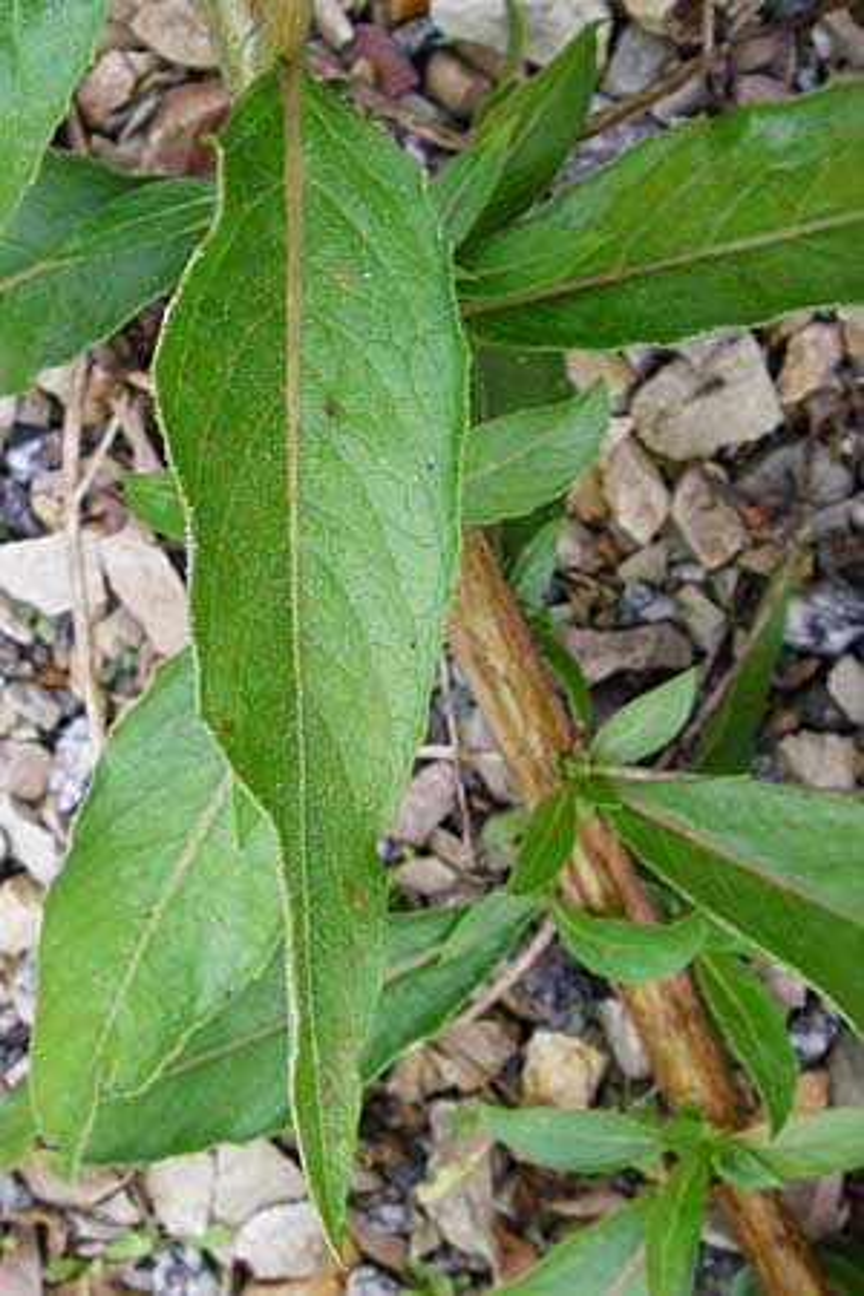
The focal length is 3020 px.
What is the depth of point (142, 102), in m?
0.49
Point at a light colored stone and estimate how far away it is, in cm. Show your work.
Position in the image: (709, 398)
Endpoints: (640, 433), (767, 370)
Apparent size = √((767 − 640)² + (433 − 370)²) = 142 px
True size ≈ 2.3 cm
Depth = focal length × true size / apparent size = 3020 × 2.3 / 142 = 48.9 cm
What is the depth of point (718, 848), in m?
0.41
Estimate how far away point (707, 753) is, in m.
0.48
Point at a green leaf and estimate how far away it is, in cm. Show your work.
Position in the image: (321, 537)
Endpoints: (295, 70), (329, 1236)
Apparent size = √((329 − 295)² + (1236 − 70)²) = 1166 px
True size ≈ 12.6 cm
Depth = focal length × true size / apparent size = 3020 × 12.6 / 1166 = 32.6 cm
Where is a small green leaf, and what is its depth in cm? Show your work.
Position in the image: (148, 914)
Endpoints: (73, 1162), (188, 655)
Apparent size = √((188 − 73)² + (1162 − 655)²) = 520 px
True size ≈ 7.0 cm
Depth = focal length × true size / apparent size = 3020 × 7.0 / 520 = 40.7 cm
